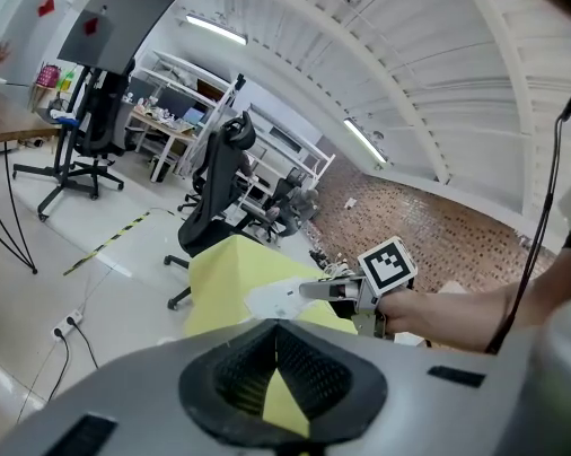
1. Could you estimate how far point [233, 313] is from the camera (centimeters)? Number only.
28.8
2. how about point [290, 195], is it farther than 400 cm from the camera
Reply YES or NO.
NO
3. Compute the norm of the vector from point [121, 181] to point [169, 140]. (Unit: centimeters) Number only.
82.9
